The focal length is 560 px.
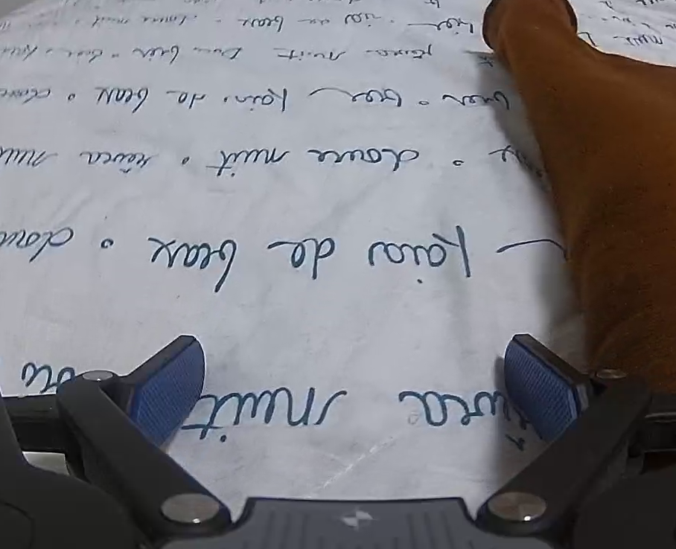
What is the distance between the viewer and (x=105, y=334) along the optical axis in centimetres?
16.9

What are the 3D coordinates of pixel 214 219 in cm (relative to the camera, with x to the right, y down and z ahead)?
(-4.8, -2.1, 21.3)

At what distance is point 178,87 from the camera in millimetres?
306

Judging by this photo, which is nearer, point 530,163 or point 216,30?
point 530,163

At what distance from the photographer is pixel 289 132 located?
262mm

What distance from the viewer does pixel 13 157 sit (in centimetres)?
25.2

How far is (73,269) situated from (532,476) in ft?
0.58

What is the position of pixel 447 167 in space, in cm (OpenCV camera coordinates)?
(4.7, -4.6, 23.3)

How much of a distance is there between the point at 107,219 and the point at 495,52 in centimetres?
24.5

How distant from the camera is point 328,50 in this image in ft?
1.12

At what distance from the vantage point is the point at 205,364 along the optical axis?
0.16 meters

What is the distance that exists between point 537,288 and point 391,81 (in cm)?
17.5

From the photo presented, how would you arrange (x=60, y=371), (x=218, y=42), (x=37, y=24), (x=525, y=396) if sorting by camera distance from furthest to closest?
(x=37, y=24) → (x=218, y=42) → (x=60, y=371) → (x=525, y=396)

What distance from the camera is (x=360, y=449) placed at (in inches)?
5.37

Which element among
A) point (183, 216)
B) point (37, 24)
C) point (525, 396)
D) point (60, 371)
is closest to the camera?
point (525, 396)

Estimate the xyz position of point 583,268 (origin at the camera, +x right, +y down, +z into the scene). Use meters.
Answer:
(0.073, 0.000, 0.156)

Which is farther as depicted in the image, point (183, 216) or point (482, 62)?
point (482, 62)

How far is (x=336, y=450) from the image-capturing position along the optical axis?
0.14 meters

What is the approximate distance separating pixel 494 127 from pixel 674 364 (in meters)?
0.18

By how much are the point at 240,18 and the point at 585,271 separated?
34.7 cm

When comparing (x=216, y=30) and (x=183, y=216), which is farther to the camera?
(x=216, y=30)

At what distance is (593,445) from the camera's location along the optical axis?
75 mm

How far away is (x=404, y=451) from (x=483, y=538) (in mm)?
79
